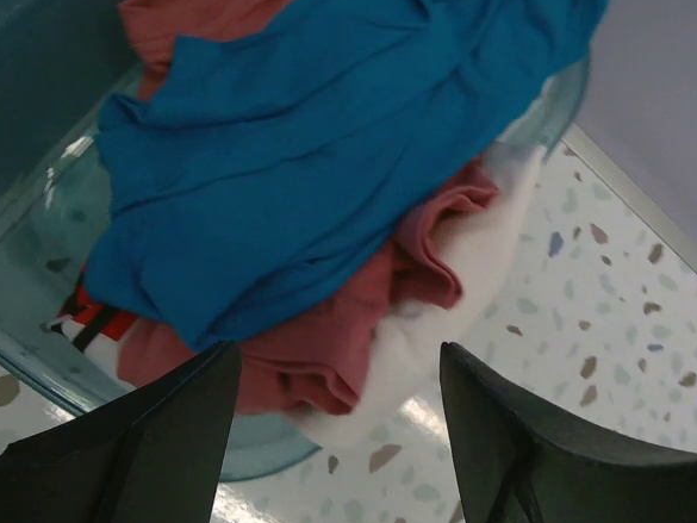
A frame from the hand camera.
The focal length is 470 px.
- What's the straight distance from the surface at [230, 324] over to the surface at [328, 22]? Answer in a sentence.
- It comes to 179 millimetres.
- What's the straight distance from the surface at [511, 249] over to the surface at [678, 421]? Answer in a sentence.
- It comes to 274 millimetres.
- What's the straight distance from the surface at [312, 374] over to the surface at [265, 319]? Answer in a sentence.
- It comes to 32 millimetres.
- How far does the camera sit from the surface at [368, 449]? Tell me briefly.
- Depth: 317 millimetres.
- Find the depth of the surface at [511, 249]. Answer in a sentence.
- The surface at [511, 249] sits about 249 millimetres away.
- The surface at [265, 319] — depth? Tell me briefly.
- Somewhere near 195 millimetres.
